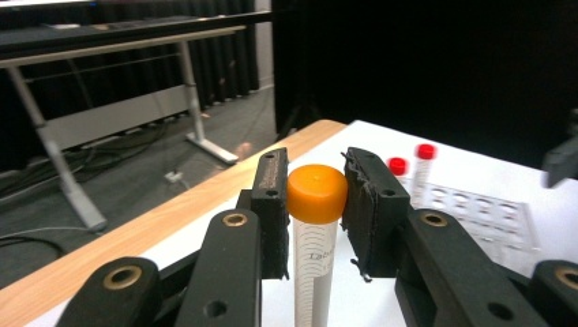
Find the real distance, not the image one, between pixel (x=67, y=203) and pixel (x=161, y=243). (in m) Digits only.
1.430
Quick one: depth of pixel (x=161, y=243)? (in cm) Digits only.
38.6
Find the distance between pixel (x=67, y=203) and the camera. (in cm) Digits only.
146.4
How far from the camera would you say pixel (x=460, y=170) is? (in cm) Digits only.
51.5
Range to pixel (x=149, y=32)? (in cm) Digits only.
106.5
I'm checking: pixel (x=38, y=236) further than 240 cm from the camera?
No
